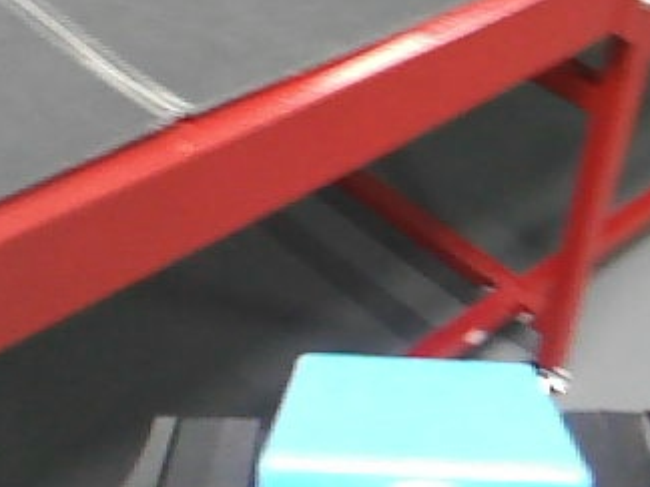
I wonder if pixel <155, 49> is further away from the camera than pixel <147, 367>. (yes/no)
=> no
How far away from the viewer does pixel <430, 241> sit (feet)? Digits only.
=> 5.5
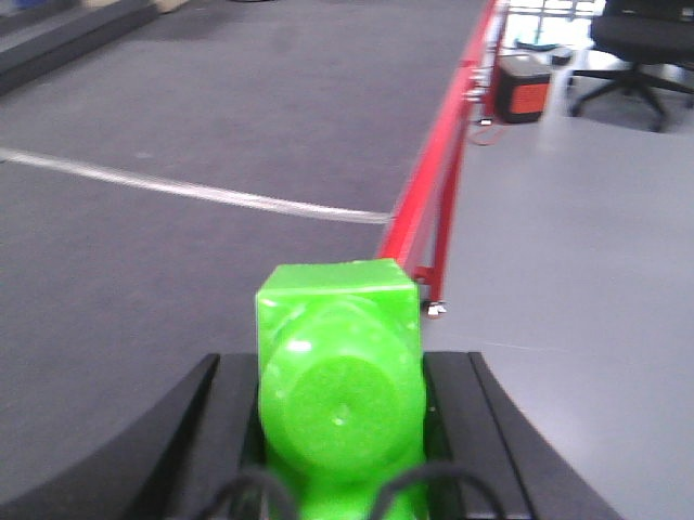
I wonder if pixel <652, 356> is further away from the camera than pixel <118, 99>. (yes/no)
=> yes
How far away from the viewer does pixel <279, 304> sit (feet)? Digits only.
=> 0.3
